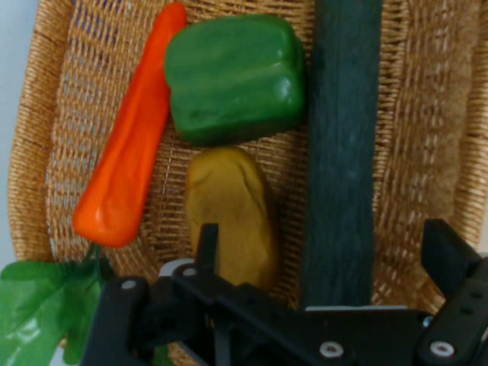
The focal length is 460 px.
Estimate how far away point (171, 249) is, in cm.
31.4
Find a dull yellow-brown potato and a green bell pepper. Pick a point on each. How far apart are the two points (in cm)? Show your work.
Dull yellow-brown potato: pixel (227, 187), depth ≈ 25.3 cm
Green bell pepper: pixel (234, 69), depth ≈ 24.9 cm
Gap across the image ≈ 6.4 cm
Depth gap = 25.3 - 24.9 = 0.4 cm
Total distance = sqrt(gap across the image^2 + depth gap^2) = sqrt(6.4^2 + 0.4^2) = 6.4 cm
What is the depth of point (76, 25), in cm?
30.4
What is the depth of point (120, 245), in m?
0.281
